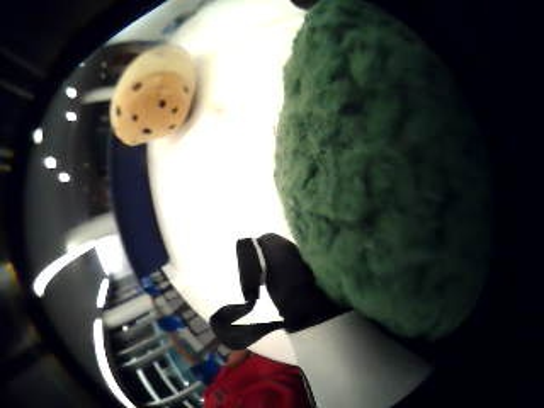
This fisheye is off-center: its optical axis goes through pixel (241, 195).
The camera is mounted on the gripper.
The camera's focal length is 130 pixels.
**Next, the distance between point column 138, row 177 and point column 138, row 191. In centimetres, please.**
3.1cm

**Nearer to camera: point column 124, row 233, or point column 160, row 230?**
Point column 124, row 233

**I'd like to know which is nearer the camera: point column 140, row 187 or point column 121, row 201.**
Point column 121, row 201

